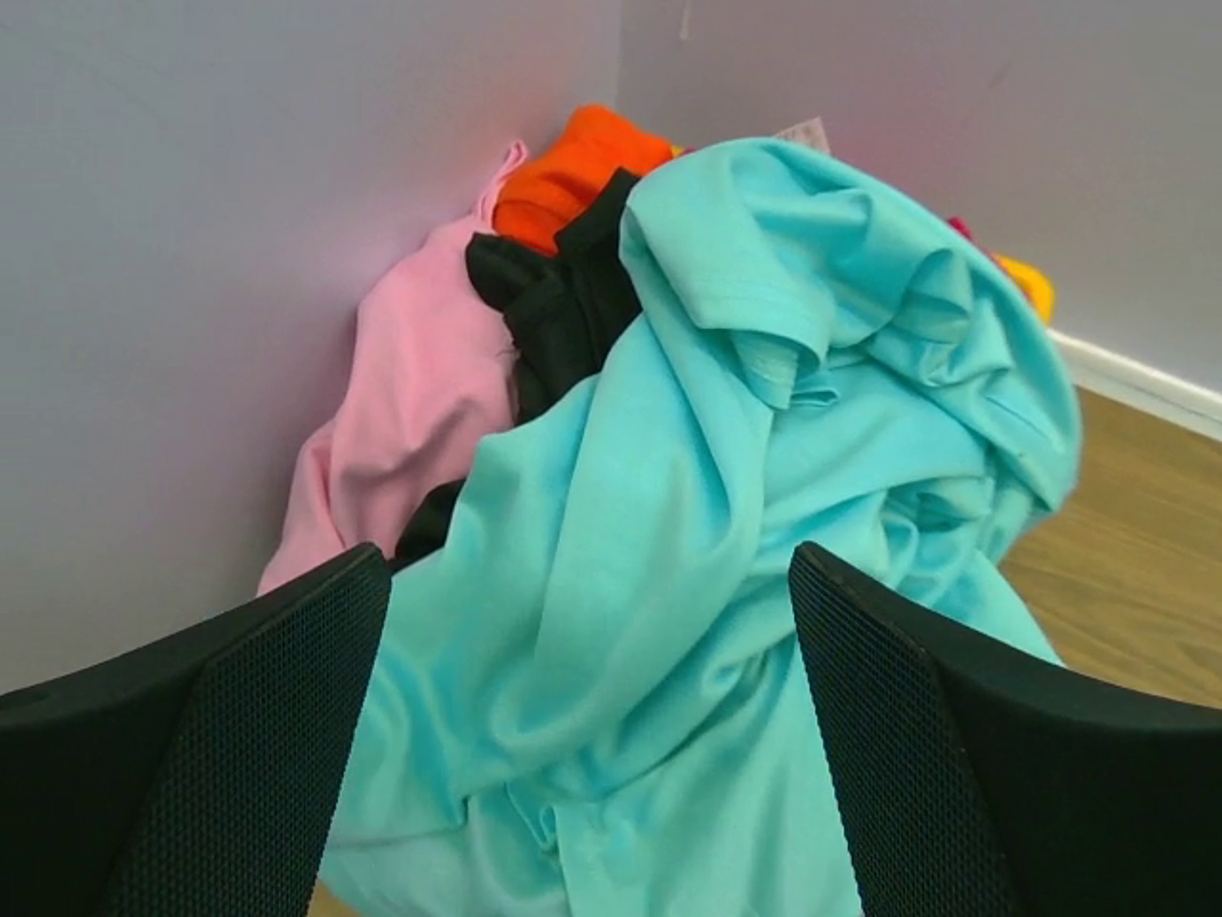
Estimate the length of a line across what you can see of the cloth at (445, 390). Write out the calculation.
True span ≈ 6.4 cm
Opposite edges: (354, 354), (510, 417)
Span in pixels = √((510 - 354)² + (417 - 354)²) = 168 px
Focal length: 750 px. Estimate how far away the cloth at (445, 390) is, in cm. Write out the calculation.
Depth = focal length · true span / span in pixels = 750 · 6.4 / 168 = 28.6 cm
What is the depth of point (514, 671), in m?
0.228
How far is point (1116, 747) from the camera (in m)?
0.053
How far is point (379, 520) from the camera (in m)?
0.277
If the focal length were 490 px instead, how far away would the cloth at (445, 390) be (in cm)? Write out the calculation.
Depth = focal length · true span / span in pixels = 490 · 6.4 / 168 = 18.7 cm
